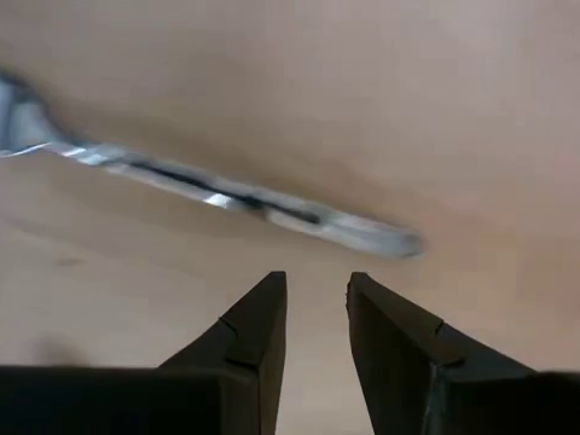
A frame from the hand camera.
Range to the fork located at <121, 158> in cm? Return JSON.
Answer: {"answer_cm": 11.0}
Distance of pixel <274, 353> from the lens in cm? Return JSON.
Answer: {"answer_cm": 7.1}
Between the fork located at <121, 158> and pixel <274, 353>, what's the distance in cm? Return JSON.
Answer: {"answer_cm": 7.3}
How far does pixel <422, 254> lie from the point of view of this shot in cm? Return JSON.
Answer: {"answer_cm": 14.3}
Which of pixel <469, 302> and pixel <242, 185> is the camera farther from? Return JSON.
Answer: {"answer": "pixel <469, 302>"}
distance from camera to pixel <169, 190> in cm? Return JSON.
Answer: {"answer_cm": 11.6}
